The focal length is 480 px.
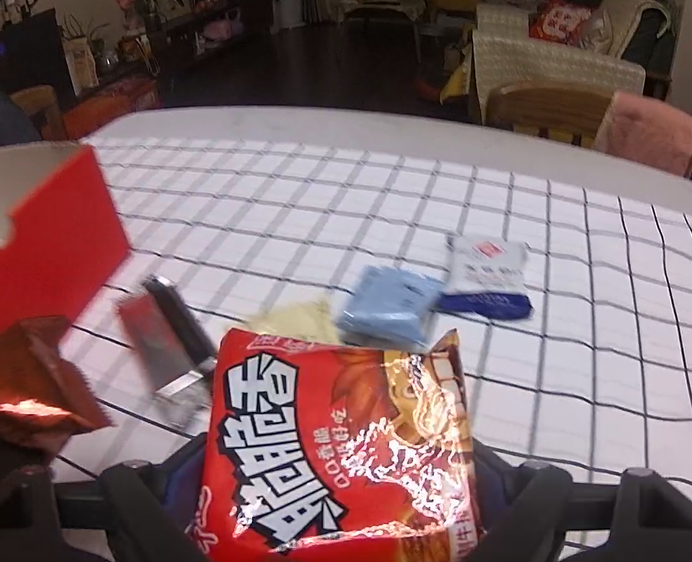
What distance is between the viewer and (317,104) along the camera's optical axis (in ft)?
8.310

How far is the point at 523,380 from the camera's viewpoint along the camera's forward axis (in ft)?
0.898

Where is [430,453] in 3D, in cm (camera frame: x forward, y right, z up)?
(11.4, 2.1, -4.3)

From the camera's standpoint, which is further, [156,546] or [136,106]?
[136,106]

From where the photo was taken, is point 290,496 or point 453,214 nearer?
point 290,496

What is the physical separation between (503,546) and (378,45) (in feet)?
12.984

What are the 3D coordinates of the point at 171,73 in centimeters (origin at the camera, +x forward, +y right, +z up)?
(283.6, -114.7, 141.3)

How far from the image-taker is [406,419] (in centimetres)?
12.1

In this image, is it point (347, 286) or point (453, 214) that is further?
point (453, 214)

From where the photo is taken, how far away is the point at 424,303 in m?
0.303

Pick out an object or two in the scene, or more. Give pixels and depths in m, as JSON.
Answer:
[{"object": "red box", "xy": [27, 266], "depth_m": 0.271}, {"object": "red noodle bag", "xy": [336, 452], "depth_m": 0.117}]

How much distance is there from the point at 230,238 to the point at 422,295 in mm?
175

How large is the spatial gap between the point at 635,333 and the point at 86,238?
16.27 inches

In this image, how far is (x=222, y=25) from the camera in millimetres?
3333

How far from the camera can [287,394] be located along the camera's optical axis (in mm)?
131

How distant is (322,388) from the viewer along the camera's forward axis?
131 mm

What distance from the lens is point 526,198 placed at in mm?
426

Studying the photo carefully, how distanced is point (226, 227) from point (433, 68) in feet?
8.798
